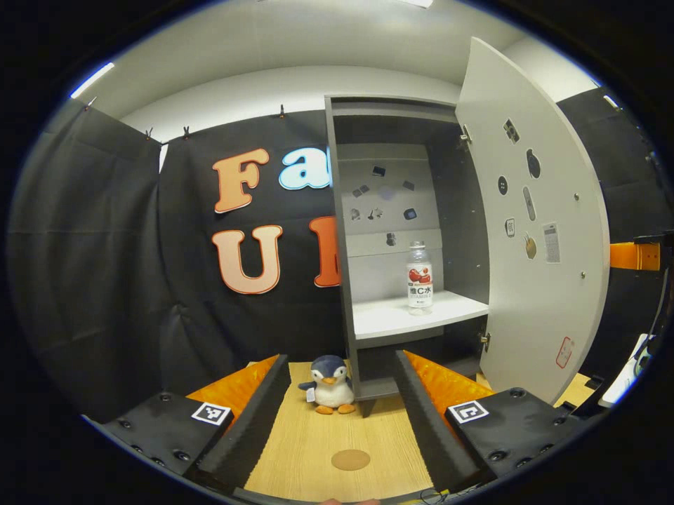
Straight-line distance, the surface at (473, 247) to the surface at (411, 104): 50.6 centimetres.
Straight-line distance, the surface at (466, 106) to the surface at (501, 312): 62.0 centimetres.
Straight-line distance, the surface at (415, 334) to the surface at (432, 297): 29.2 centimetres.
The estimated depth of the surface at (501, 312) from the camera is 41.4 centimetres.
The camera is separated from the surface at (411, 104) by 49.1 centimetres.
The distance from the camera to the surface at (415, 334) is 72.2 centimetres.
